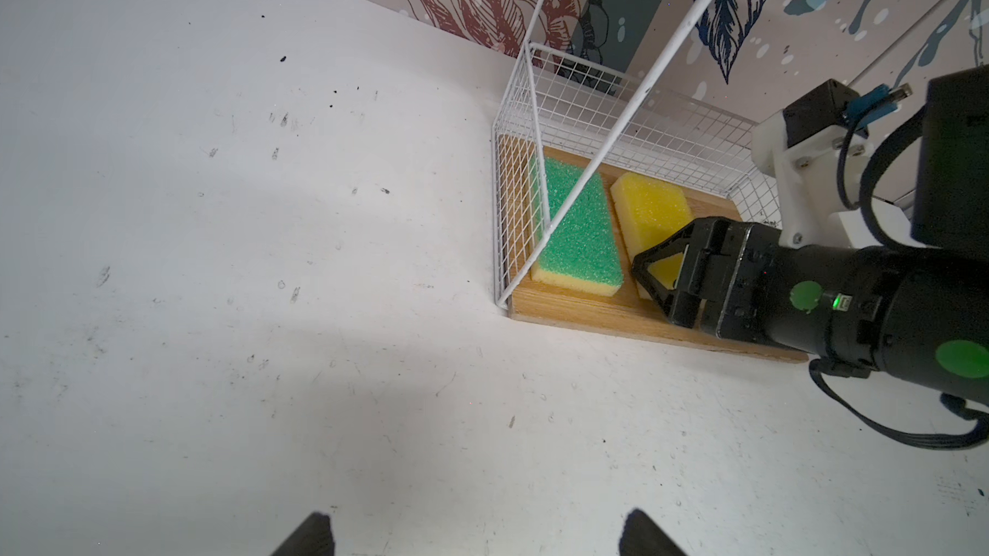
Q1. Should the gripper head right in the camera's view if it wants to get sideways closer to the green sponge seen at x=577, y=263?
A1. Yes

Q2. As the wrist camera sees it, which direction, right or left, brings the gripper toward contact with the green sponge seen at x=577, y=263?
A2. Right

